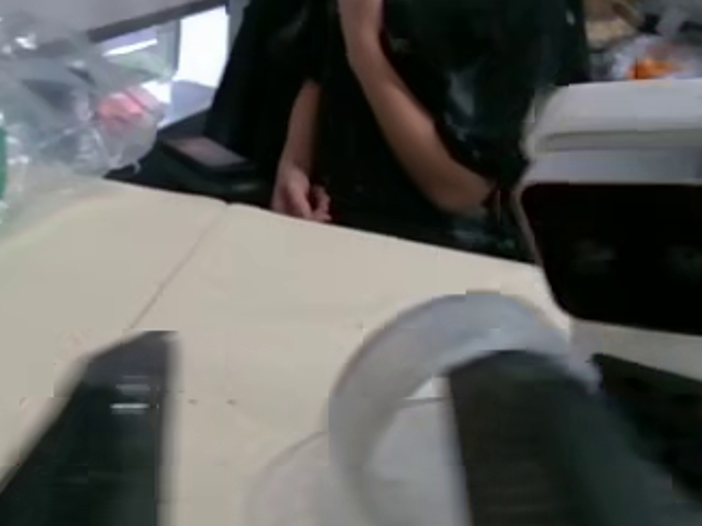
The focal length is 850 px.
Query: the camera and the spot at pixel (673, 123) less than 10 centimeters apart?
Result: No
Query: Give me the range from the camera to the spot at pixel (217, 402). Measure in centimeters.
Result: 48.0 centimeters
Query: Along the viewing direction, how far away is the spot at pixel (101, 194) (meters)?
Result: 0.718 meters
